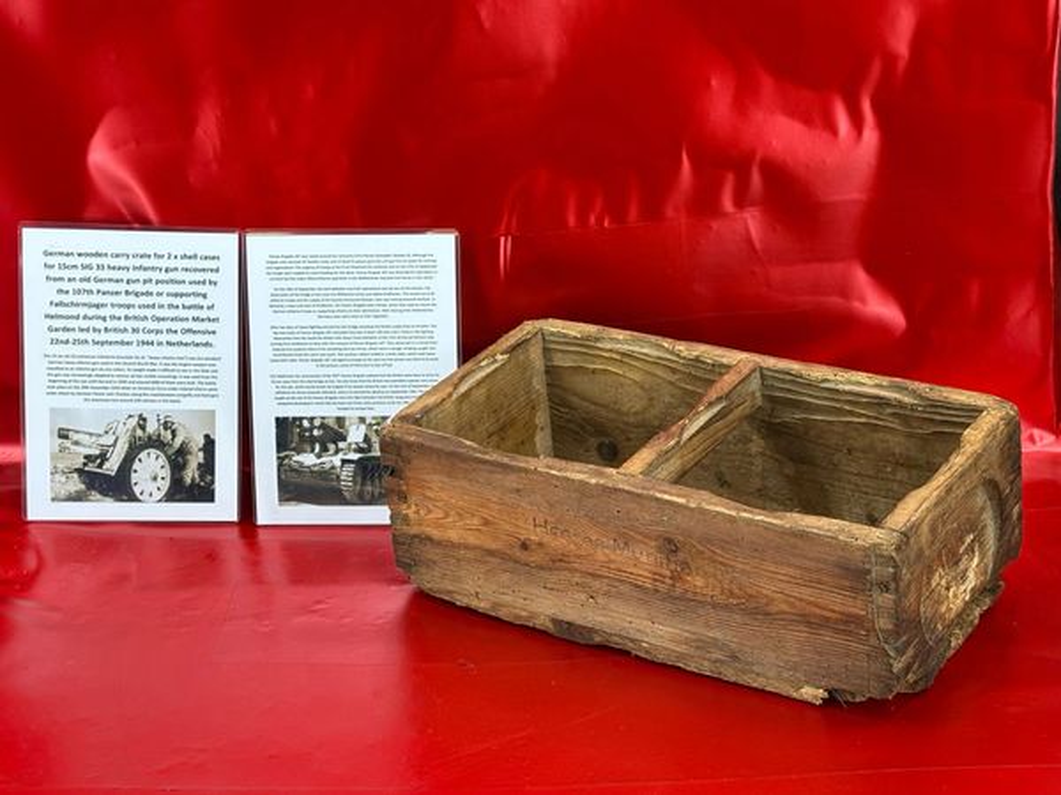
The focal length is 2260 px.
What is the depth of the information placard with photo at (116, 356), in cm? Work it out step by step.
Edge pixels: (125, 227), (125, 522)
True span ≈ 35.9 cm
Apparent span = 522 − 227 = 295 px
Depth = focal length × true span ÷ apparent span = 2260 × 35.9 ÷ 295 = 275.0 cm
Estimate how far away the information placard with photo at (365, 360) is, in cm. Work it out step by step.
Edge pixels: (351, 232), (352, 526)
True span ≈ 35.3 cm
Apparent span = √((352 − 351)² + (526 − 232)²) = 294 px
Depth = focal length × true span ÷ apparent span = 2260 × 35.3 ÷ 294 = 271.4 cm
